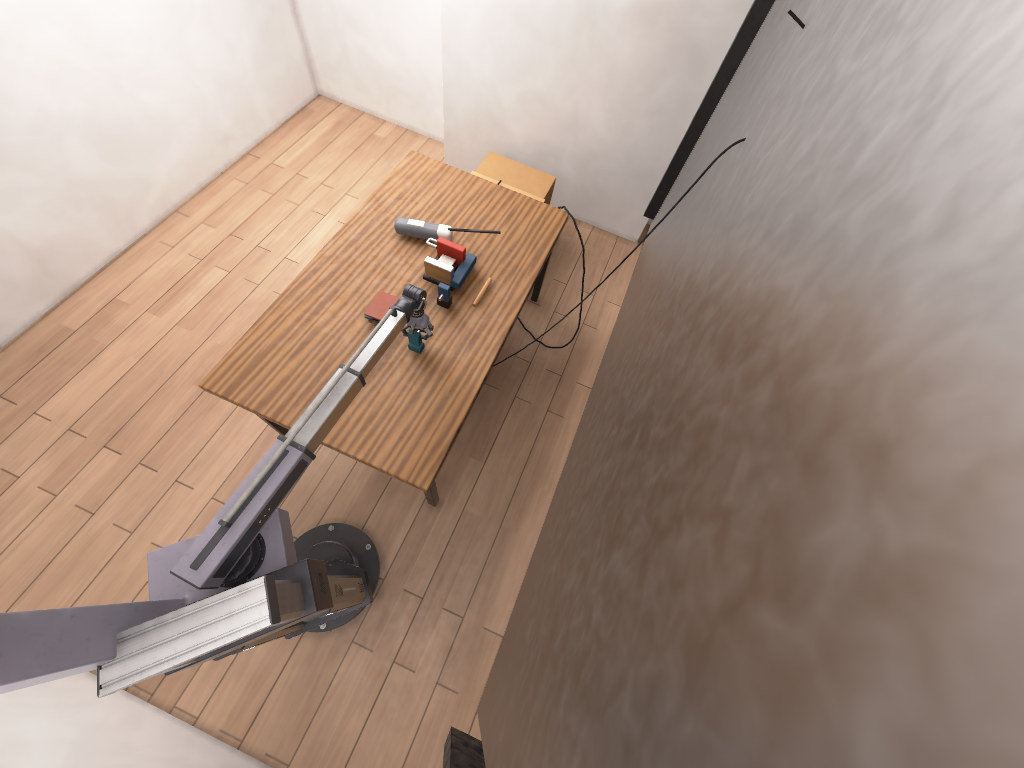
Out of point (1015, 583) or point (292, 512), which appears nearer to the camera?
point (1015, 583)

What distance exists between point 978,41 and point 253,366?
1.967m

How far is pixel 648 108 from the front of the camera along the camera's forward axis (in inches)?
95.84

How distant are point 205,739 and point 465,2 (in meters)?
3.926

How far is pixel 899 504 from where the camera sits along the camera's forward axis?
11.25 inches

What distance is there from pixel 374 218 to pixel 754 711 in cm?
223.8

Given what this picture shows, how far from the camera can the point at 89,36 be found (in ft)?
6.774

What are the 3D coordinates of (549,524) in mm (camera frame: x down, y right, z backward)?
(590, 157, -1657)

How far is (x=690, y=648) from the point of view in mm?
443

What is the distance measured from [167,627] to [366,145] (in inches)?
142.26

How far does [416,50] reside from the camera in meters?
2.951

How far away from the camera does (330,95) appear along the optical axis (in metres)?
3.550

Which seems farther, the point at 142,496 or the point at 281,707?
the point at 142,496

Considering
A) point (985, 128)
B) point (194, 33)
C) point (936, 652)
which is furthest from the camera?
point (194, 33)

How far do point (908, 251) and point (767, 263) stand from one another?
306 millimetres

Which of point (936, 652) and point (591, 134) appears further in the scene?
point (591, 134)

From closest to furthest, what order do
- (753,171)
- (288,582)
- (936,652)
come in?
(936,652) → (753,171) → (288,582)

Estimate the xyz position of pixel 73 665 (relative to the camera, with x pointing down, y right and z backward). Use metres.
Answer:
(0.527, -0.821, -0.739)

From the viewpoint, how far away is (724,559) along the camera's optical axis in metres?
0.451

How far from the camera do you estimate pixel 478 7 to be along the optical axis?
2.346 m

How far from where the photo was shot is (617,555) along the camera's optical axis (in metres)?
0.772

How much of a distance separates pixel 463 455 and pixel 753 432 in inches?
76.11

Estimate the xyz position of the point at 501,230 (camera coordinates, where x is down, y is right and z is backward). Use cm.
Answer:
(-82.2, -5.6, -211.2)
